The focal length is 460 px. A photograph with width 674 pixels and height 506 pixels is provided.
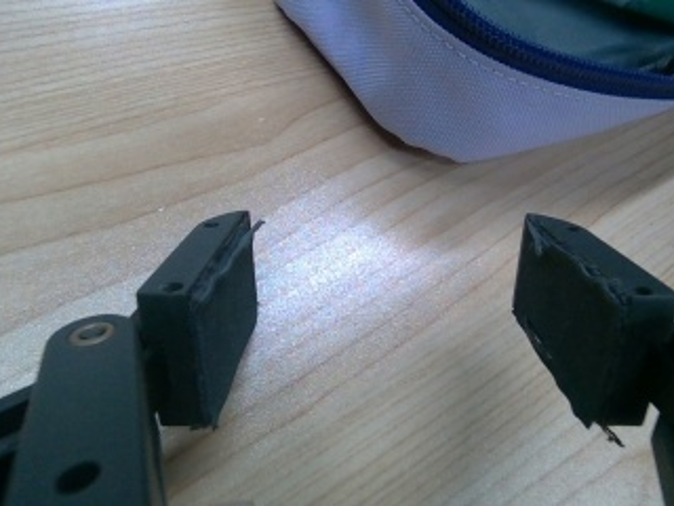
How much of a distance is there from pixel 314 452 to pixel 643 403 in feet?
0.203

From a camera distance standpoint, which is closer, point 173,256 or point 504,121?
point 173,256

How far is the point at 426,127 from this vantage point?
0.123 metres

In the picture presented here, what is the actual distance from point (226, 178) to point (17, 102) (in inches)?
2.13

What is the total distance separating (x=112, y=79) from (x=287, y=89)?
0.048m

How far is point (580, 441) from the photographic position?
0.361ft

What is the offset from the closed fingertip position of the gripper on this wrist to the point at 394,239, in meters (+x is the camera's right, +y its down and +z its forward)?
(0.006, 0.001, 0.017)

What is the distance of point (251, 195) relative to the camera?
120mm

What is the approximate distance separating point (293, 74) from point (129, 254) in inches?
2.95

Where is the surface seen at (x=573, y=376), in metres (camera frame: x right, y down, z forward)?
(0.042, 0.022, 0.078)

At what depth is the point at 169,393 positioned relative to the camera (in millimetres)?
71

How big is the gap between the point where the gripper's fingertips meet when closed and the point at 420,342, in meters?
0.029

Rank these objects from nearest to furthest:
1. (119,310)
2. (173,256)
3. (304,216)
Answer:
1. (173,256)
2. (119,310)
3. (304,216)

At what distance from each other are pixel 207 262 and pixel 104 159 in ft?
0.197

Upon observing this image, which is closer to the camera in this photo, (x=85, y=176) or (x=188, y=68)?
(x=85, y=176)

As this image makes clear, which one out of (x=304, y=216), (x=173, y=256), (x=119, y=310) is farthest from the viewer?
(x=304, y=216)

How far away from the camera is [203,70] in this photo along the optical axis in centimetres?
13.5

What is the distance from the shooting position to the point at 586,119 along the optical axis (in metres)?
0.126

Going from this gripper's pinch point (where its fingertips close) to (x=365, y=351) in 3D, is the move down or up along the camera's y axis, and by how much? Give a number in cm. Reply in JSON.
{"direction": "down", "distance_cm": 2.8}

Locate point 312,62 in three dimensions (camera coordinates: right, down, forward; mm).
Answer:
(-8, -61, 147)

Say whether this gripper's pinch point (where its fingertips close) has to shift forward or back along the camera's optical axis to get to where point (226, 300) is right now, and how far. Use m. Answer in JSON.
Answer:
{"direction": "back", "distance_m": 0.029}

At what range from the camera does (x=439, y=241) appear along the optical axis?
127 millimetres

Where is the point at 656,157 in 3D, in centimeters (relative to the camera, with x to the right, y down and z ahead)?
(12.3, -3.7, 16.9)

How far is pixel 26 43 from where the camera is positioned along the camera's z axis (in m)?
0.126

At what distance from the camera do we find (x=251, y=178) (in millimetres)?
123

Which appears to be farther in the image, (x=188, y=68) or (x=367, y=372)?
(x=188, y=68)

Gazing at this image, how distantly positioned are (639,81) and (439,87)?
0.174 ft
